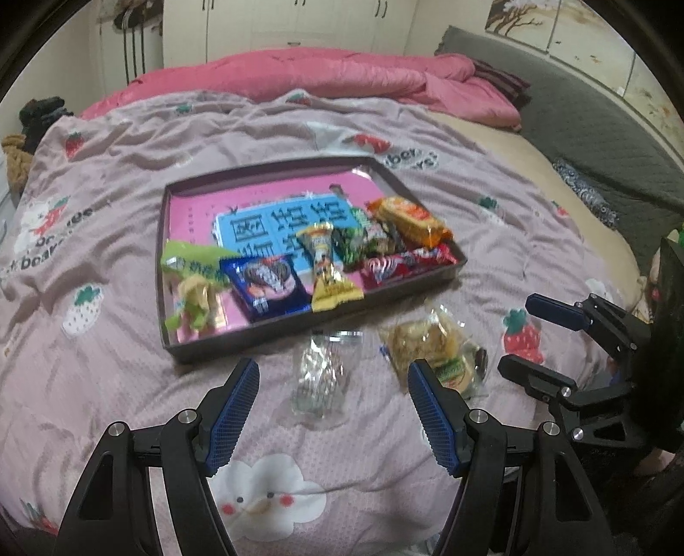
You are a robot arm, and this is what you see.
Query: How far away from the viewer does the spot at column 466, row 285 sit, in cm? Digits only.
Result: 28.8
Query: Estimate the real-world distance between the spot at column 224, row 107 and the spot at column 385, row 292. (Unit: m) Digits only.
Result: 0.545
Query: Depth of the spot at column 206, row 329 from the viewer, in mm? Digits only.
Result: 202
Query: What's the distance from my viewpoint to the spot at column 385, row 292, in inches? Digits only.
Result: 9.2
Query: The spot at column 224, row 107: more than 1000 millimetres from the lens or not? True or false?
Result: false
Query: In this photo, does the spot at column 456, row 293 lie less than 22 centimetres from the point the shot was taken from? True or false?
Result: false
